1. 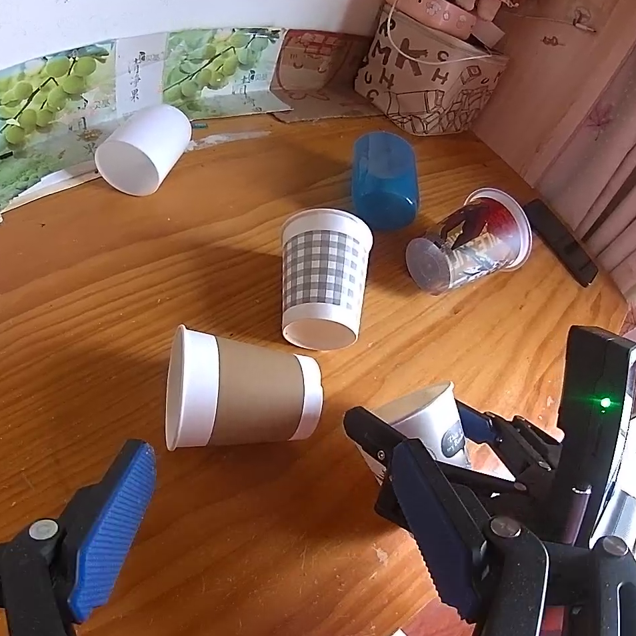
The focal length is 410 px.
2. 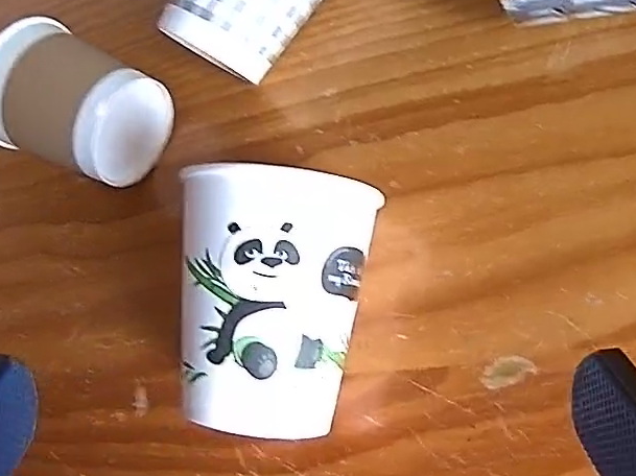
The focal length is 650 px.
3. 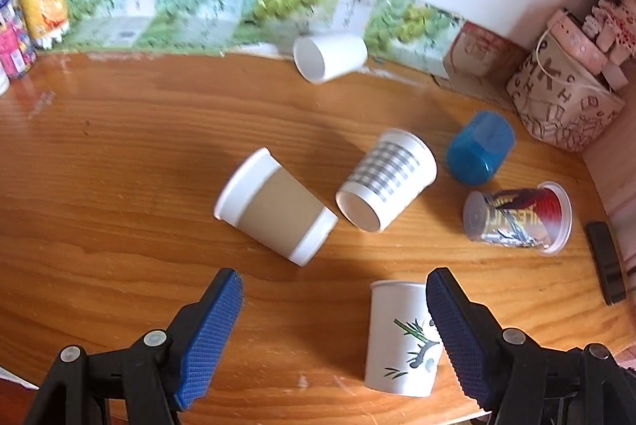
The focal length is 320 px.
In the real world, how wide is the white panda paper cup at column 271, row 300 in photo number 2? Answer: 6.0 cm wide.
